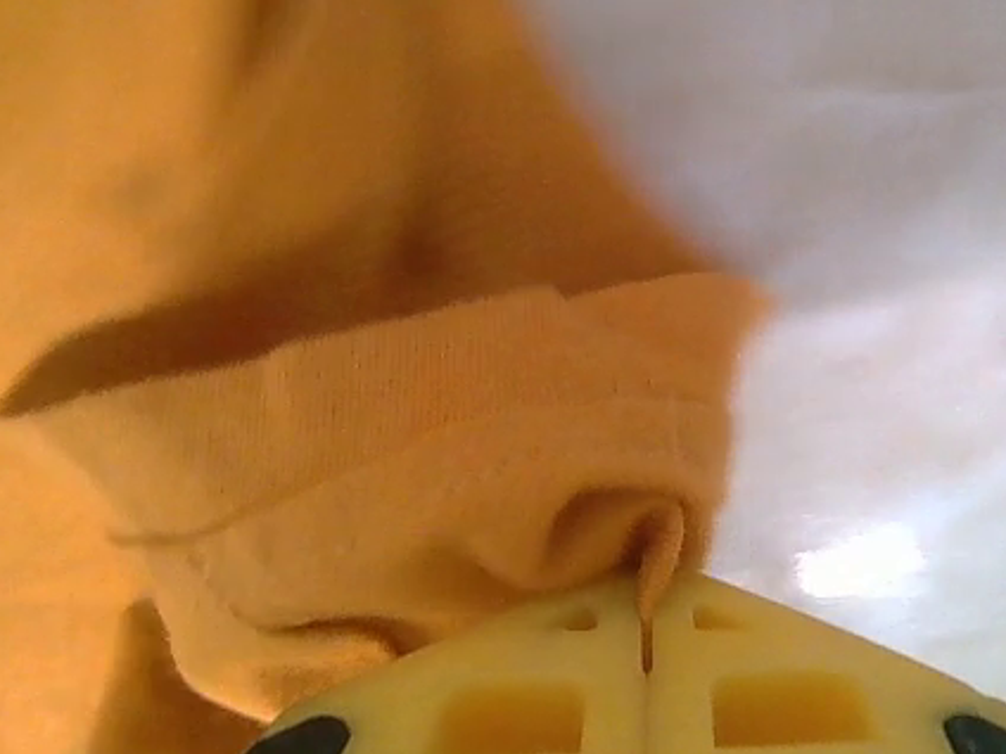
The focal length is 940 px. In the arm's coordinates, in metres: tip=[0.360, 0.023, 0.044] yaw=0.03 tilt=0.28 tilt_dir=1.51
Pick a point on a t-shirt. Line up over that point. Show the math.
T-shirt: at (233, 162)
Spot straight below the gripper: (632, 475)
Error right in the picture ≈ -0.050 m
Error up in the picture ≈ 0.044 m
Picture right, in the arm's axes = (cos(yaw), sin(yaw)) = (cos(0.03), sin(0.03)) = (1.000, 0.030)
Picture up, in the arm's axes = (-sin(yaw), cos(yaw)) = (-0.030, 1.000)
Move = error right · picture right + error up · picture up = -0.050 · (1.000, 0.030) + 0.044 · (-0.030, 1.000) = (-0.051, 0.042) m
Goal = tip + move = (0.360, 0.023) + (-0.051, 0.042) = (0.309, 0.065) m
Length of the move = √((-0.051)² + 0.042²) = 0.066 m
Lined up before the move (within 0.02 m)? 0.066 ≥ 0.02, so no
